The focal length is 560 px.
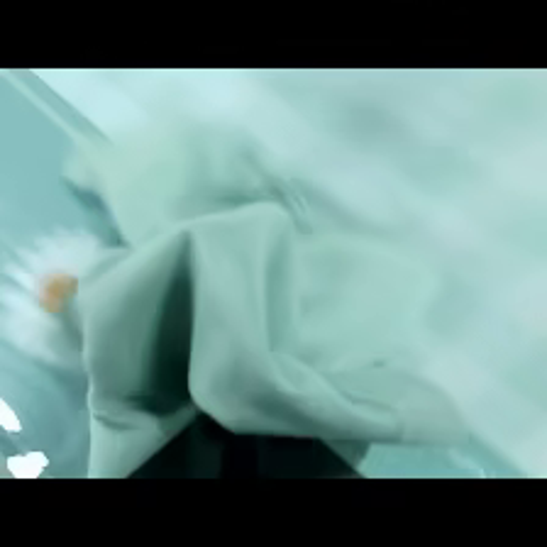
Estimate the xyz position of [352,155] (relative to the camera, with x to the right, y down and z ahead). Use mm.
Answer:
(86, -111, 415)

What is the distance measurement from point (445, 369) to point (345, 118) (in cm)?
19.9

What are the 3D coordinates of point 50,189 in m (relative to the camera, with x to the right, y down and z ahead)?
(-0.168, -0.103, 0.503)

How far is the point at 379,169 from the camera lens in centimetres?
40.8

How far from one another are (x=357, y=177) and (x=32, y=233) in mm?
288

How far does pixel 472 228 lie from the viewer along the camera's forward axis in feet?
1.25

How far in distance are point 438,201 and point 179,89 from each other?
0.24 m

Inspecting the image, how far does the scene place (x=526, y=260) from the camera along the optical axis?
36.6 cm

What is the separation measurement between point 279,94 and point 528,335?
255 mm

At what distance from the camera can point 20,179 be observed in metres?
0.52

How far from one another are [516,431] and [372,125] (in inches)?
9.22

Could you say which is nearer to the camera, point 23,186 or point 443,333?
point 443,333

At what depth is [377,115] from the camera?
41.7 centimetres

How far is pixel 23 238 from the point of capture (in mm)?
505

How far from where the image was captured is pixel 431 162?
1.311 feet

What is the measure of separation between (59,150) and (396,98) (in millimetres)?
292

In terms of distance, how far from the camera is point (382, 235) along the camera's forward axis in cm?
39.6

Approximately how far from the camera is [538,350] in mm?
353

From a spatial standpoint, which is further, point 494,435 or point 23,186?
point 23,186

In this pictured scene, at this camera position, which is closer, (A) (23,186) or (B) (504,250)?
(B) (504,250)

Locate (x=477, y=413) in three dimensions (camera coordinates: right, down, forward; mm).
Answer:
(154, 71, 361)
